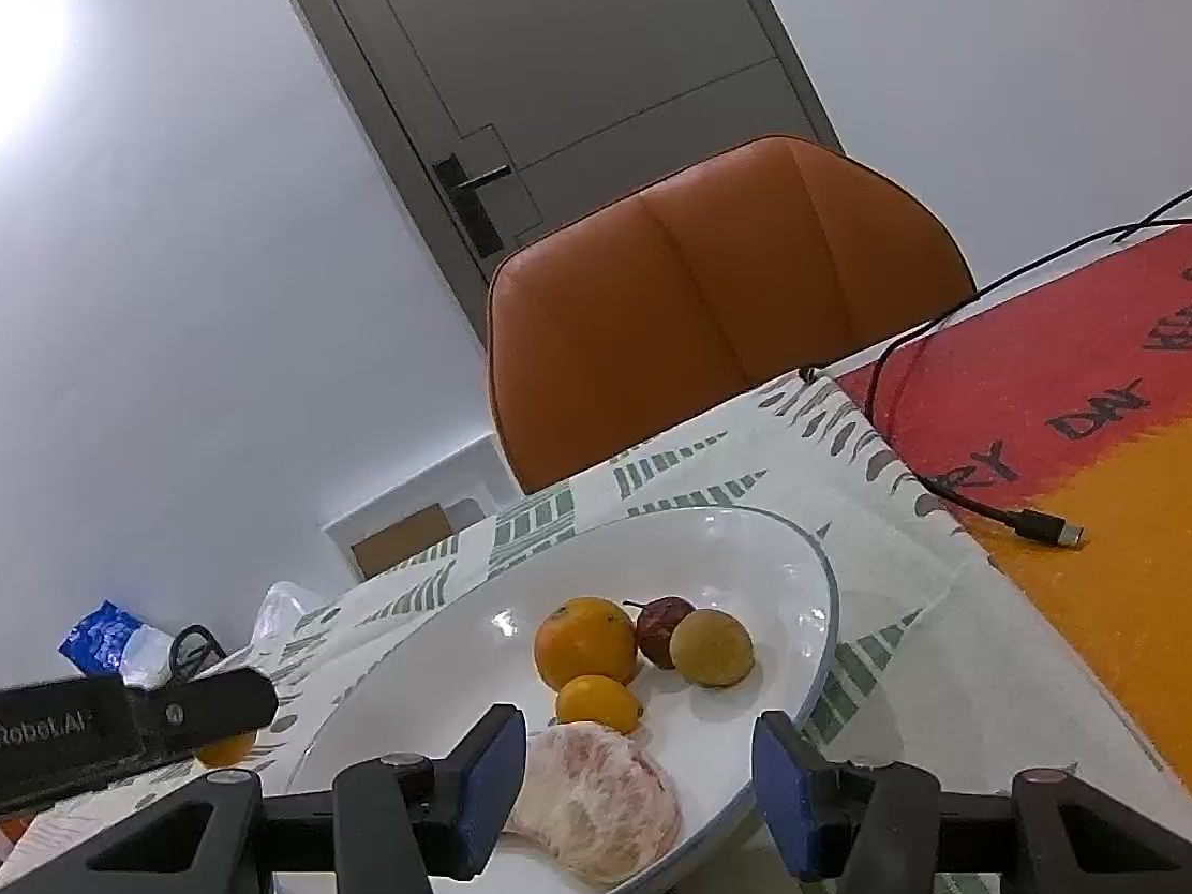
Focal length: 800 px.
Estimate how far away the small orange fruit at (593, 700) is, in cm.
26.7
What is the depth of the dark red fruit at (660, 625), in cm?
28.7
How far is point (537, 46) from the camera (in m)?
1.46
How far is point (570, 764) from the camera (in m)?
0.23
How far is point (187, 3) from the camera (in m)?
1.32
